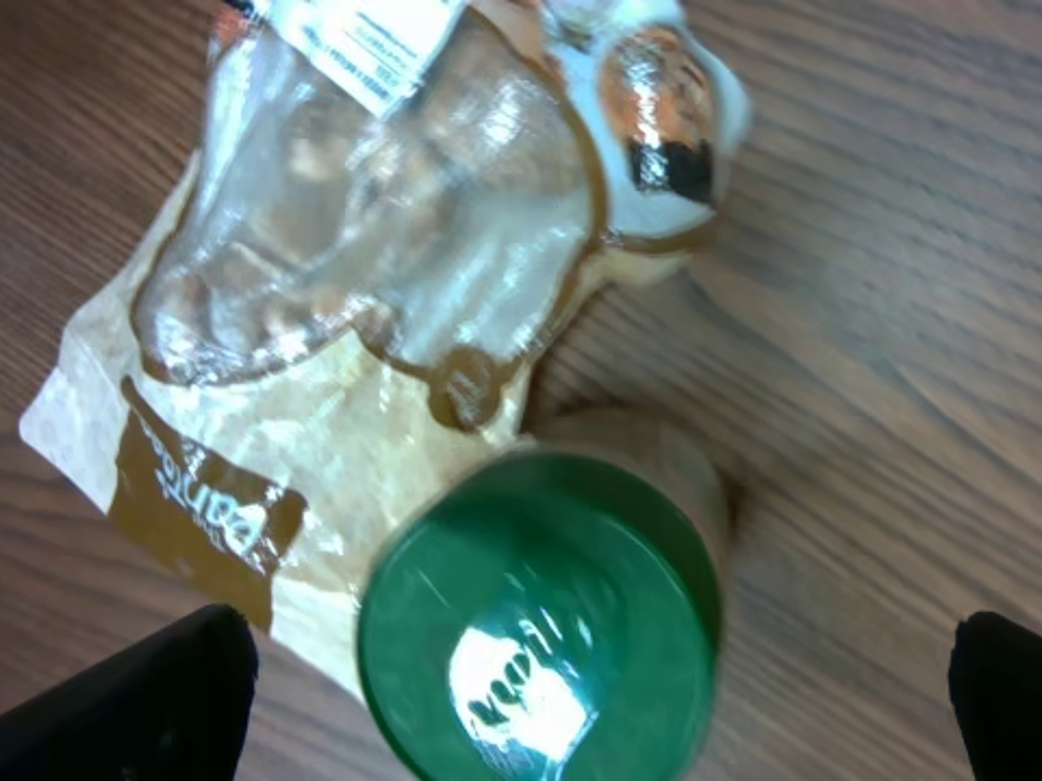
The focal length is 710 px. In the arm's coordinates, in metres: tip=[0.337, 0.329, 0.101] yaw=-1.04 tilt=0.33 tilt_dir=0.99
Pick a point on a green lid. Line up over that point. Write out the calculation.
Green lid: at (539, 621)
Where the gripper would land: (636, 580)
Offset right in the picture ≈ -0.016 m
Offset up in the picture ≈ -0.008 m
Picture right, in the arm's axes = (cos(yaw), sin(yaw)) = (cos(-1.04), sin(-1.04)) = (0.506, -0.862)
Picture up, in the arm's axes = (-sin(yaw), cos(yaw)) = (0.862, 0.506)
Move = offset right × picture right + offset up × picture up = -0.016 × (0.506, -0.862) + (-0.008) × (0.862, 0.506) = (-0.015, 0.010) m
Target = tip + move = (0.337, 0.329) + (-0.015, 0.010) = (0.322, 0.339) m
Length of the move = √((-0.015)² + 0.010²) = 0.018 m
Already lined up (within 0.02 m)? 0.018 < 0.02, so yes
